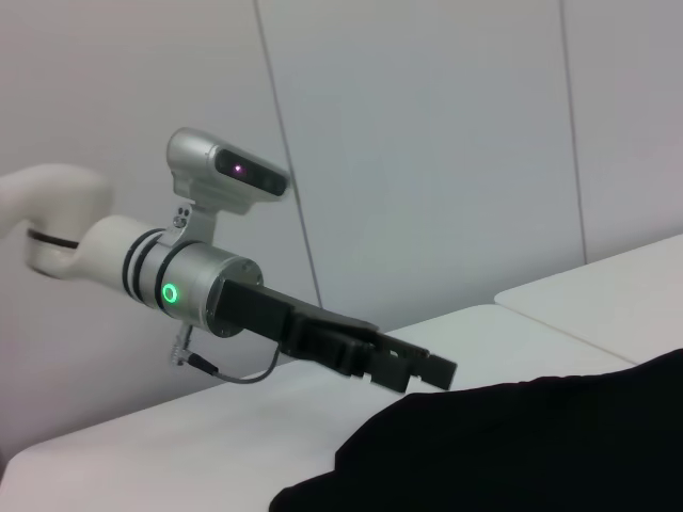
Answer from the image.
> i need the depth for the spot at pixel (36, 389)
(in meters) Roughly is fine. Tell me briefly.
In camera coordinates, the spot at pixel (36, 389) has a depth of 0.77 meters.
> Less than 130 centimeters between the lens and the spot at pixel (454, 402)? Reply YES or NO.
YES.
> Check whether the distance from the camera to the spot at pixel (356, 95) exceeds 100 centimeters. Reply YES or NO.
NO.
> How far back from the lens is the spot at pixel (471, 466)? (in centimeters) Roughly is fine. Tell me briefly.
The spot at pixel (471, 466) has a depth from the camera of 49 centimeters.
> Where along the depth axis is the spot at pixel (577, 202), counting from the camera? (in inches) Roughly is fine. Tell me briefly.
Seen from the camera, the spot at pixel (577, 202) lies at a depth of 37 inches.
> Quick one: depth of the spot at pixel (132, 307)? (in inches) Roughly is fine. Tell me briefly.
Along the camera's viewing axis, the spot at pixel (132, 307) is 31 inches out.
